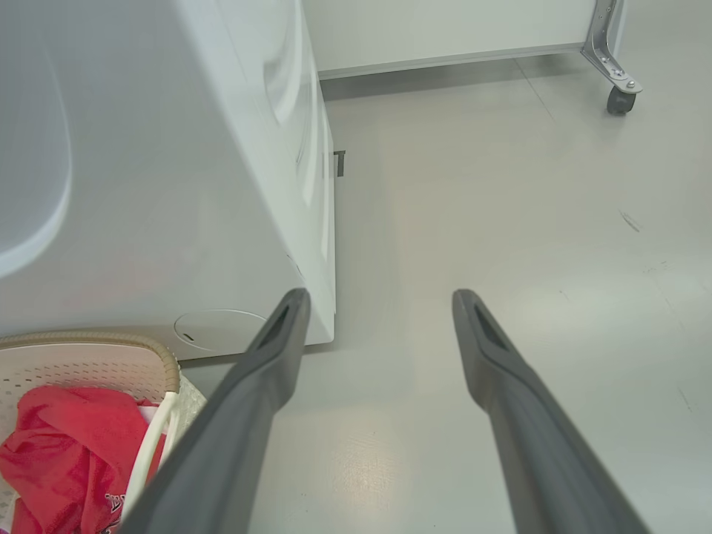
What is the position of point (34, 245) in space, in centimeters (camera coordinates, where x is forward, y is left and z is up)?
(27.6, 24.6, 1.6)

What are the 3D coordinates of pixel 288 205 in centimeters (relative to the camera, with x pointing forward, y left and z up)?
(30.2, 5.5, 5.0)

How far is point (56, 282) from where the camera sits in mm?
299

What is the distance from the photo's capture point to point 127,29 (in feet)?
0.527

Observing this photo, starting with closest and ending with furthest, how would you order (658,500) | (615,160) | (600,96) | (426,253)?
(658,500) < (426,253) < (615,160) < (600,96)

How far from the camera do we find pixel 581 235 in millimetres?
513

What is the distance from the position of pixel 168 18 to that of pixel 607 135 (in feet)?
2.407

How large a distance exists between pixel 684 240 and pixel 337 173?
539mm

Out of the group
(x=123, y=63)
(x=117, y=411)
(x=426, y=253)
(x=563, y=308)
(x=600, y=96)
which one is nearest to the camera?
(x=123, y=63)

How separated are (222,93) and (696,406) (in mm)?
513

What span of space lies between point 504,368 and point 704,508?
415 mm

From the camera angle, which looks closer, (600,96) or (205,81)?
(205,81)

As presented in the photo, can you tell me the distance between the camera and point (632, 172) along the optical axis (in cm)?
57.6

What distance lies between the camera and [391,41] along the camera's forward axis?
71.8 centimetres

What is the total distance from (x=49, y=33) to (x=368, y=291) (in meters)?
0.399

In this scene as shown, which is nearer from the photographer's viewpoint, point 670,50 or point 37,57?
point 37,57

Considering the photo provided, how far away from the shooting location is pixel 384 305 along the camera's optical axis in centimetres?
48.2

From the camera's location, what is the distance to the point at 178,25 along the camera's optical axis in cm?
16.1

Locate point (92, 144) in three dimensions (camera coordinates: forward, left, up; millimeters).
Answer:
(204, 148, 69)

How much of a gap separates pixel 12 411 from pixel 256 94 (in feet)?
1.442

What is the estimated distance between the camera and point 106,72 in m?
0.174

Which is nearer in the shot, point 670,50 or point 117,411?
point 117,411

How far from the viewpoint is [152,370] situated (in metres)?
0.359
